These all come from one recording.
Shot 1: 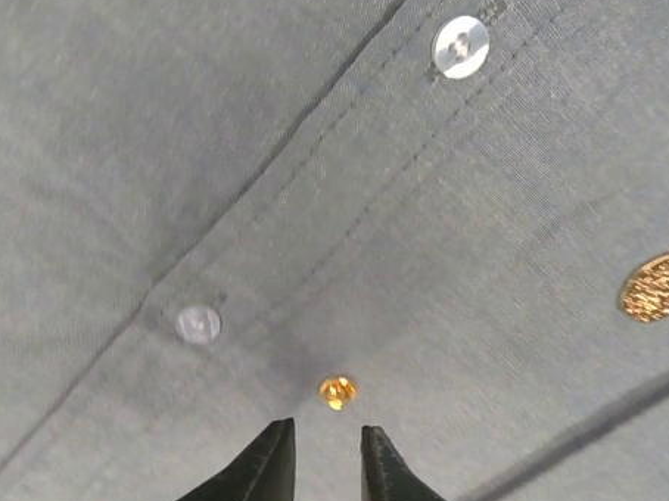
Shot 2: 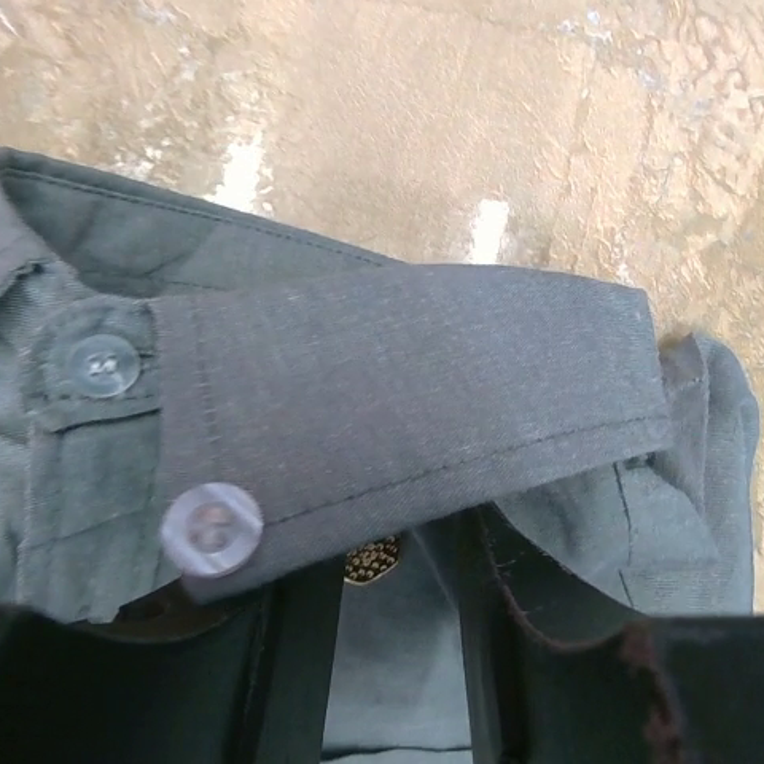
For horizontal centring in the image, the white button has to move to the right.
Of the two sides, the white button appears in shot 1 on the right.
